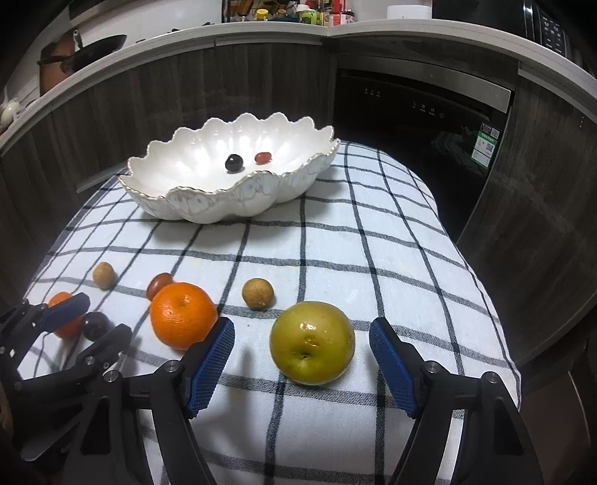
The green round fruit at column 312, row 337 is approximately 1.8 in in width.
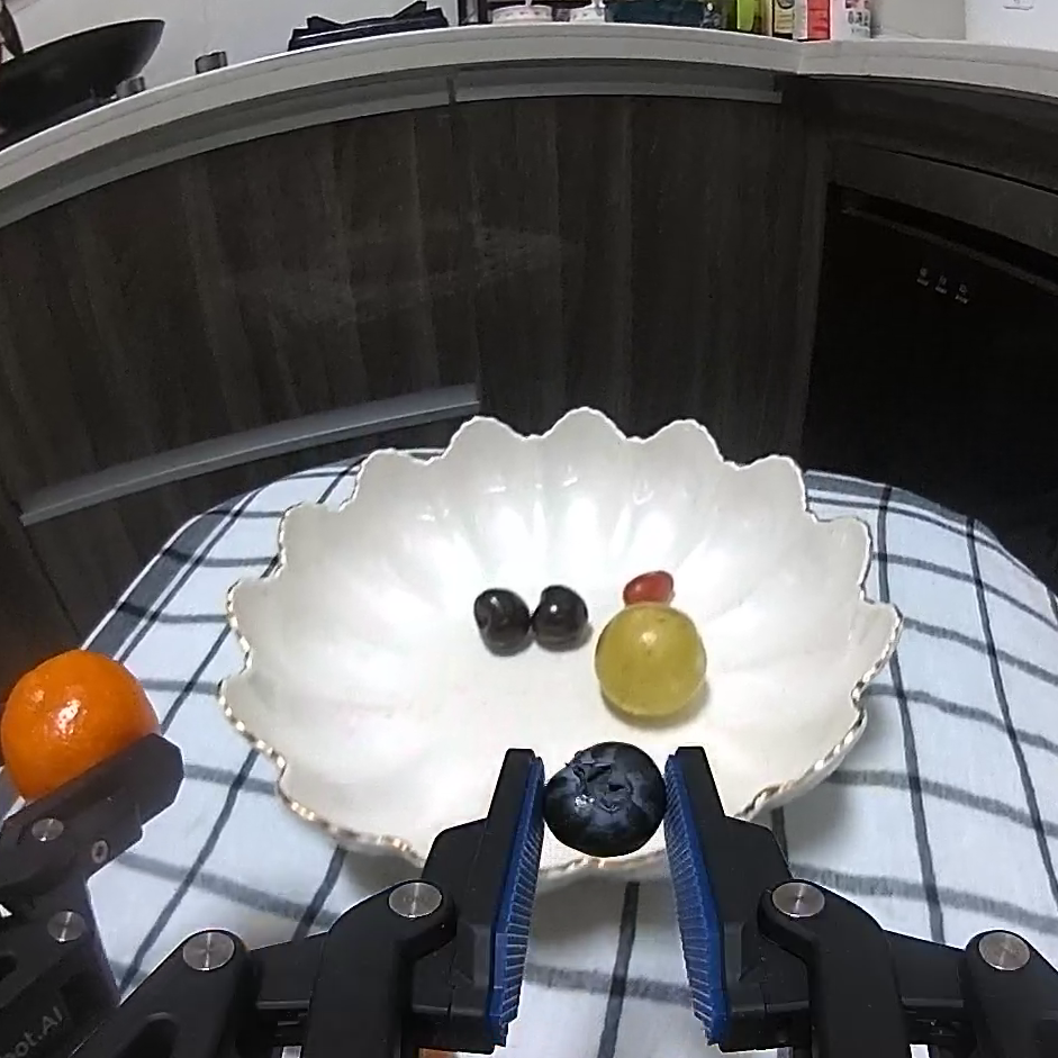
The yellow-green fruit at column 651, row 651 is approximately 1.8 in in width.
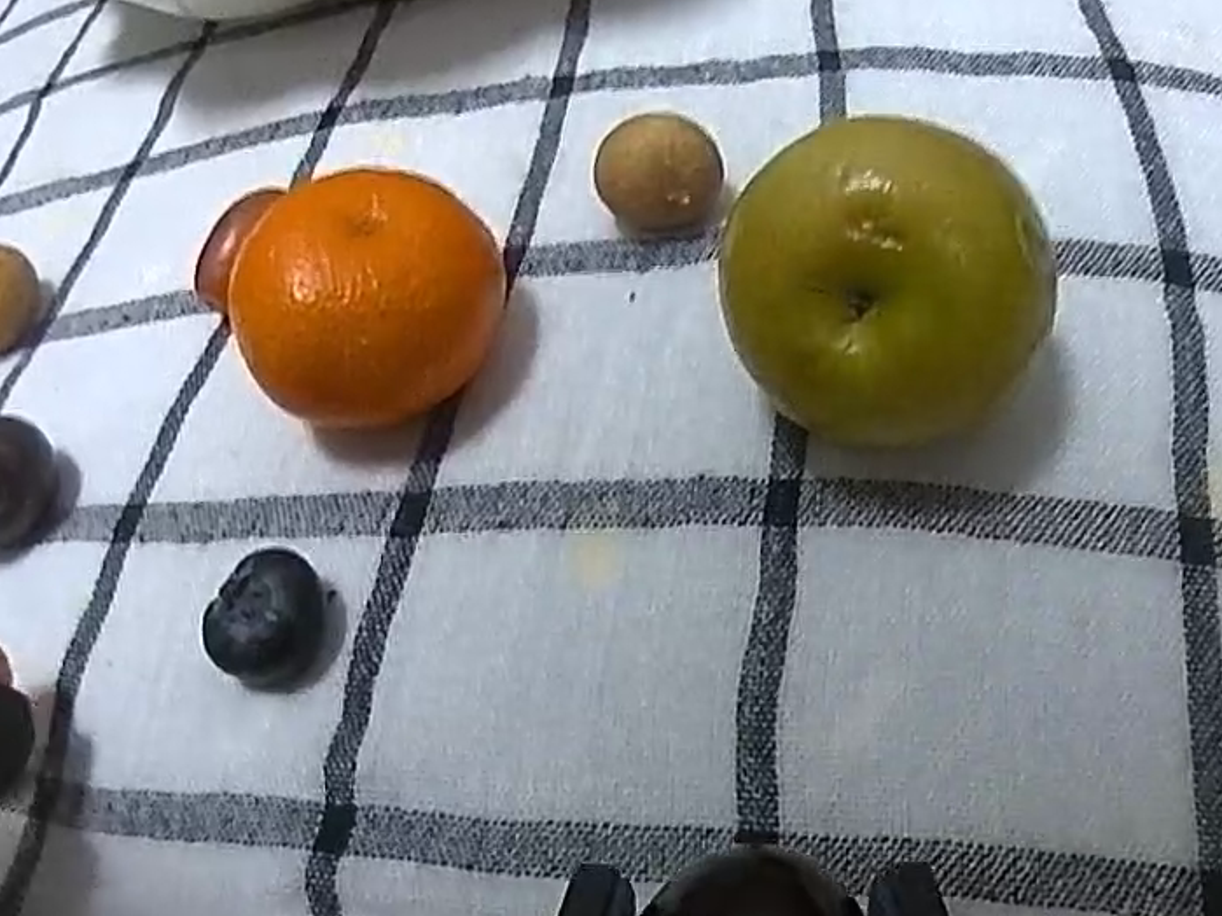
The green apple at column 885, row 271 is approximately 1.8 in in width.
